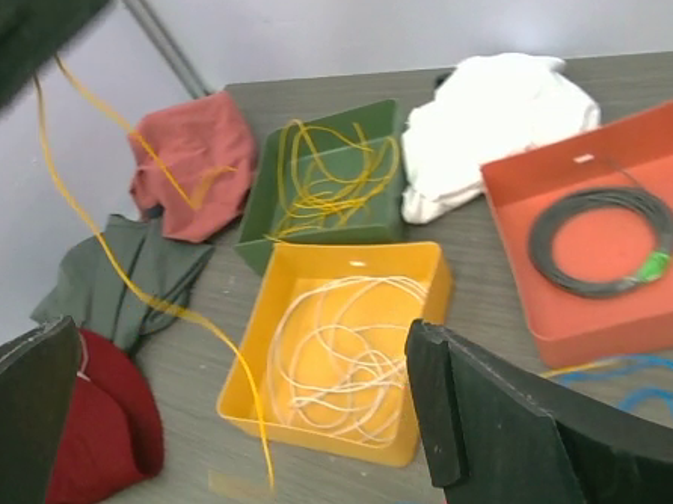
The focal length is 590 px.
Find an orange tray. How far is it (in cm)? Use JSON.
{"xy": [667, 147], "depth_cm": 54.2}
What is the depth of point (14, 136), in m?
0.827
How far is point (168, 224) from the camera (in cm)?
78.7
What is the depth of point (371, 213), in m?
0.689
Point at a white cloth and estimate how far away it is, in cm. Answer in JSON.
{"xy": [510, 103], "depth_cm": 60.0}
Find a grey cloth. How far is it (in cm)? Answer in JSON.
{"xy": [165, 267], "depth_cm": 76.5}
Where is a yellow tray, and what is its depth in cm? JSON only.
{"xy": [299, 267], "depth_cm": 66.4}
